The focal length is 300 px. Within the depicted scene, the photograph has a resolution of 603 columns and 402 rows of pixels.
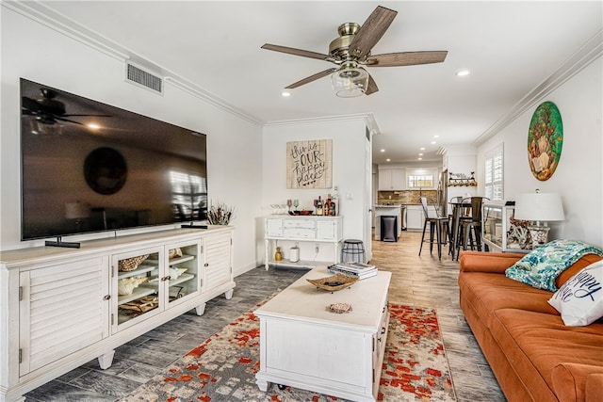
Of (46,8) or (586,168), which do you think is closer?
(46,8)

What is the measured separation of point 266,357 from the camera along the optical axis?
1.85 m

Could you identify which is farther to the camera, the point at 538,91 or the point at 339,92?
the point at 538,91

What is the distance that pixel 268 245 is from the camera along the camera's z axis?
5000mm

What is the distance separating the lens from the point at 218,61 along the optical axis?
287cm

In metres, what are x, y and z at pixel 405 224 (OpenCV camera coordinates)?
(3.76, 0.85, 10.95)

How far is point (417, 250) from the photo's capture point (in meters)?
6.77

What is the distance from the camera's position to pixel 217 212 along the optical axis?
3.86 meters

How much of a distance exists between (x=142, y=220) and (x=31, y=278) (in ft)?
3.34

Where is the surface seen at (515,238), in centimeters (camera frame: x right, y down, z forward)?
(233, 41, 330)

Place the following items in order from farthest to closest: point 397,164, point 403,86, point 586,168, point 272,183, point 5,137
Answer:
point 397,164
point 272,183
point 403,86
point 586,168
point 5,137

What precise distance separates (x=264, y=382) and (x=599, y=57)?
367 cm

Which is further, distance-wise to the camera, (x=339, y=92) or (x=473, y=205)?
(x=473, y=205)

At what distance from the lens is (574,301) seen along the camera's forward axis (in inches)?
69.1

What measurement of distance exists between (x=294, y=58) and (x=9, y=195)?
7.77 ft

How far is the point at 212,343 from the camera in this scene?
2463 mm

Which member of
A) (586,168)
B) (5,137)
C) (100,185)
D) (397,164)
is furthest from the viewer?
(397,164)

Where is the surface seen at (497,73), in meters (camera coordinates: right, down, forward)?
(2.02, -1.31, 3.13)

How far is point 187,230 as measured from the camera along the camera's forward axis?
3.11m

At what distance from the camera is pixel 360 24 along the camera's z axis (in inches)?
87.8

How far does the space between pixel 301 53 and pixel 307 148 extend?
10.2ft

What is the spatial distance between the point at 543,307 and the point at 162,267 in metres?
2.82

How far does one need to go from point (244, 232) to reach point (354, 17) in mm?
3434
